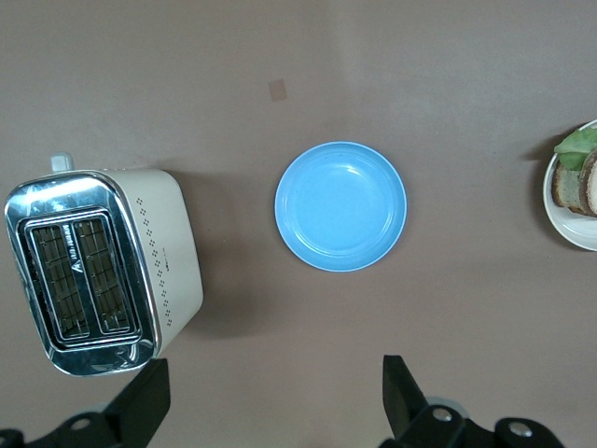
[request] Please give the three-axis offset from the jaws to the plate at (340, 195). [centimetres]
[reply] right: 7.0 cm; up: 7.7 cm; forward: 40.2 cm
